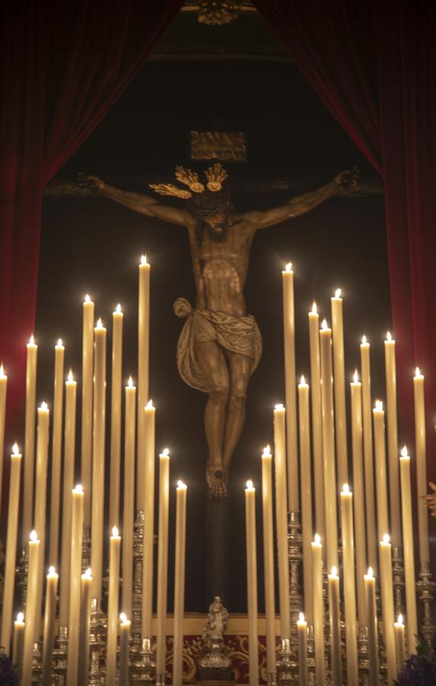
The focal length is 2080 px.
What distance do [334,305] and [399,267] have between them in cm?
111

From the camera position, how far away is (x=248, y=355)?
8323 millimetres

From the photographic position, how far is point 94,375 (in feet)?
22.8

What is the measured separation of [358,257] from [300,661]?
3610mm

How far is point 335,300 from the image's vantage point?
22.7 ft

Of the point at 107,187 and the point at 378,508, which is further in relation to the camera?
the point at 107,187

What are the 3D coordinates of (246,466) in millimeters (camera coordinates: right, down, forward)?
(119, 507, 8561)

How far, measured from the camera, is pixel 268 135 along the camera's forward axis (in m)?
9.15

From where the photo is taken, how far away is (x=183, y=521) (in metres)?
6.17

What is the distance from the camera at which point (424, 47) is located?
27.4 ft

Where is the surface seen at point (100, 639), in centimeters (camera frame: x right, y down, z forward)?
(-35, 87, 613)

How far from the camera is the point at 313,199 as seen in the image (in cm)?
869

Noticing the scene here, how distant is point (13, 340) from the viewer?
7724 mm

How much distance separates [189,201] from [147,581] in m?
2.95

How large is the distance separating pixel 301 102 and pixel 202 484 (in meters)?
1.88

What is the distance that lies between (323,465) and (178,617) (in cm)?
98

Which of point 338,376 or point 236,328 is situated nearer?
point 338,376

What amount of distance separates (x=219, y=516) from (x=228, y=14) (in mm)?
2317

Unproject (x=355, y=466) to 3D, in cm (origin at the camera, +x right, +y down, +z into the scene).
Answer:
(44, 40, 670)

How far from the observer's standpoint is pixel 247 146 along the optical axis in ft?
29.8
